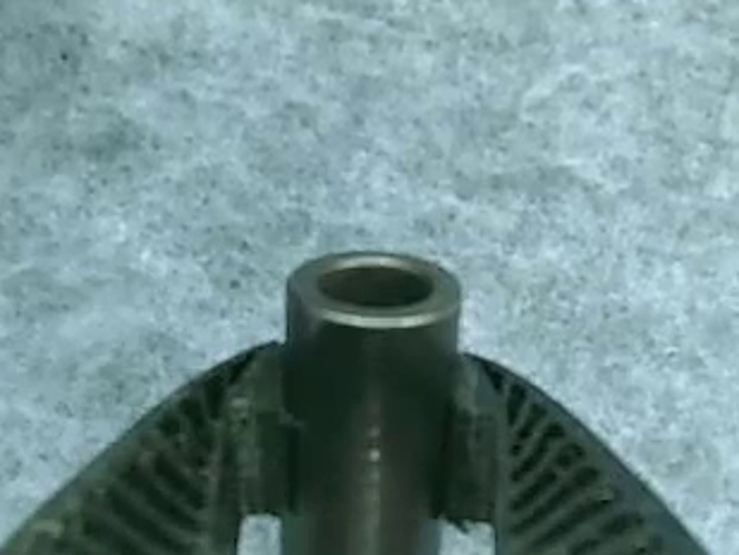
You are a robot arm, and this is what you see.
lens-to-spot at pixel (316, 99) distance:
15.6 cm
lens-to-spot at pixel (371, 462) distance:
11.4 cm
lens-to-spot at pixel (292, 13) distance:
15.6 cm
lens-to-spot at pixel (539, 89) distance:
15.5 cm
lens-to-spot at pixel (479, 235) distance:
15.5 cm
